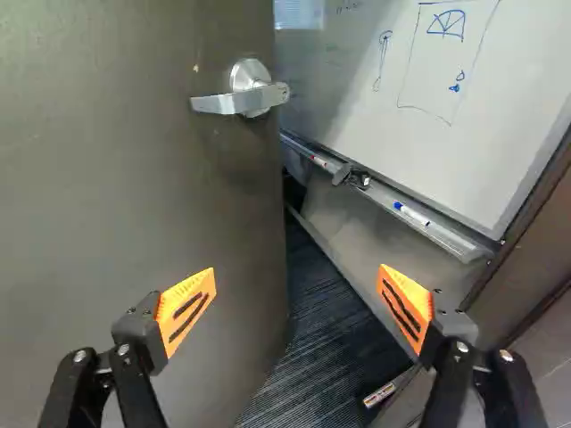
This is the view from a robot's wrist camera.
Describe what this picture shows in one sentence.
A gripper with two orange fingertips faces a dark door with a silver lever handle, next to a whiteboard with blue drawings and a tray holding markers above a dark carpet.
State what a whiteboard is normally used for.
It is used for writing and drawing with erasable markers.
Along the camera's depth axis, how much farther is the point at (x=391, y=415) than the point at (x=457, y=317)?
around 37.8 centimetres
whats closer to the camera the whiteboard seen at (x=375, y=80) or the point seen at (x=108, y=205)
the point seen at (x=108, y=205)
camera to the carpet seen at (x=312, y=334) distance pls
around 101.9 centimetres
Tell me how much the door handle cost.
Can't tell from the photo.
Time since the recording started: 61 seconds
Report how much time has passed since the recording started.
61 seconds have passed since the recording started.
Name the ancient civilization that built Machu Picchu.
The Inca
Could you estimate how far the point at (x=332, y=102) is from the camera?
around 87.2 centimetres
